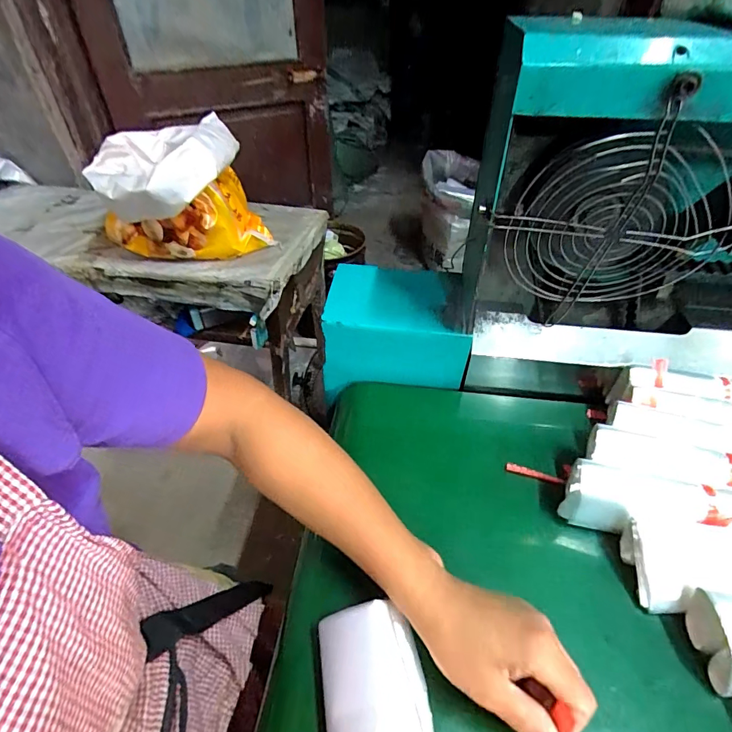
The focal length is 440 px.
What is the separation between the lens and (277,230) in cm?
108.1

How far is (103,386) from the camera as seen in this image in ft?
0.817

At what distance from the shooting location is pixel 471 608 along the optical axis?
0.288m

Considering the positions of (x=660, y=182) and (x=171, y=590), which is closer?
(x=660, y=182)

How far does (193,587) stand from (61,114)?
4.505 feet

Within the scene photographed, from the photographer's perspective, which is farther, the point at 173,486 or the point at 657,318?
the point at 173,486

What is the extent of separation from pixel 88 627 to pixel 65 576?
0.031 metres

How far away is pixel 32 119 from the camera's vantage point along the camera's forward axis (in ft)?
3.962

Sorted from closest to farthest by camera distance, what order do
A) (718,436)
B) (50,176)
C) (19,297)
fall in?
1. (19,297)
2. (718,436)
3. (50,176)

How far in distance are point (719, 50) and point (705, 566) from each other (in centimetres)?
36.5

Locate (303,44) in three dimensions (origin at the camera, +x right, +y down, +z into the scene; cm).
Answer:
(-20.6, -105.2, 142.6)

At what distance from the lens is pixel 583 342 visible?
47.2 centimetres

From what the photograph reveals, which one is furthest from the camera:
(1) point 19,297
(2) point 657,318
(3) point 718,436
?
(2) point 657,318

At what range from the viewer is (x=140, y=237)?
0.916 m

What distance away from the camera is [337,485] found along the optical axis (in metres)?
0.323

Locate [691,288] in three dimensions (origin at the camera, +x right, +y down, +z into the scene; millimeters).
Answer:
(375, -89, 503)

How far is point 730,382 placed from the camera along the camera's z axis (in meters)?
0.443

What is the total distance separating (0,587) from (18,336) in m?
0.111

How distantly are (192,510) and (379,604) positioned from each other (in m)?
1.268

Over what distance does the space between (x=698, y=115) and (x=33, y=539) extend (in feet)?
1.546

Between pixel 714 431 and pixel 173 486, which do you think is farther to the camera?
pixel 173 486

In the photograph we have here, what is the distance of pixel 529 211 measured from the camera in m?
0.355

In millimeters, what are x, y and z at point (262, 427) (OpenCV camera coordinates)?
(-78, 47, 329)
